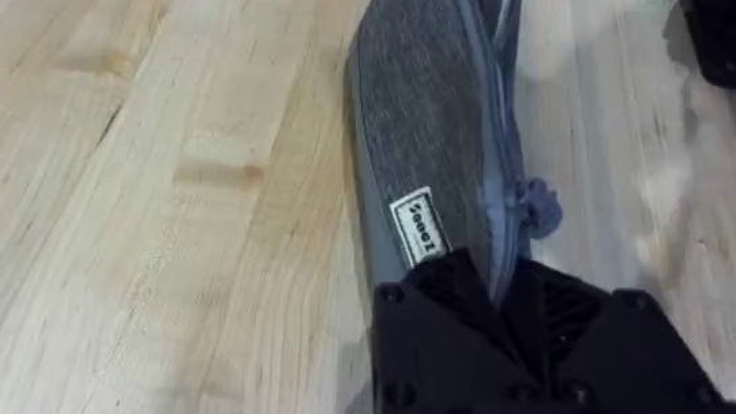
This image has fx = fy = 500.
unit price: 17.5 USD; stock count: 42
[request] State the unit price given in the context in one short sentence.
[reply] The unit price is 17.5 USD.
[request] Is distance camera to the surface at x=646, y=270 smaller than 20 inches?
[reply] yes
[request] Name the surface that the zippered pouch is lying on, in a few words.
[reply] On a wooden tabletop.
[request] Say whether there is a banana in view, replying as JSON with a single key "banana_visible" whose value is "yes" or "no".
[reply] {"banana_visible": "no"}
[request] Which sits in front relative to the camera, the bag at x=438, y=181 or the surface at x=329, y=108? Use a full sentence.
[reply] Between the bag at x=438, y=181 and the surface at x=329, y=108, the one closer to the camera is the bag at x=438, y=181.
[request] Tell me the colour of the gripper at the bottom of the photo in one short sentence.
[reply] The gripper is black.
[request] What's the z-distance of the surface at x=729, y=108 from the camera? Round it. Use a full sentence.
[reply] The distance from the camera to the surface at x=729, y=108 is 14 inches.
